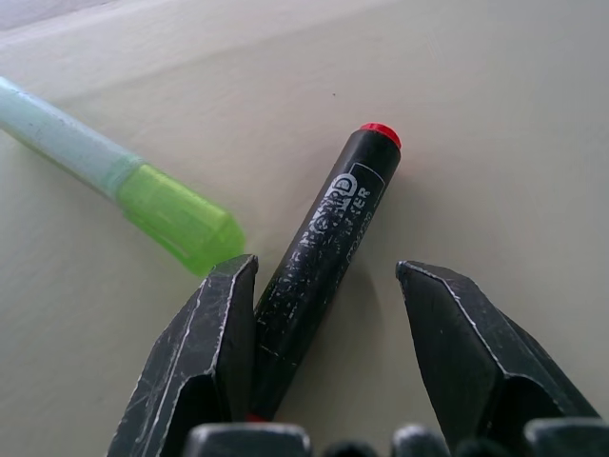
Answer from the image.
width of the red marker in scene: 17 mm.
the red marker length: 83 mm.
distance from camera to the red marker: 101 mm.
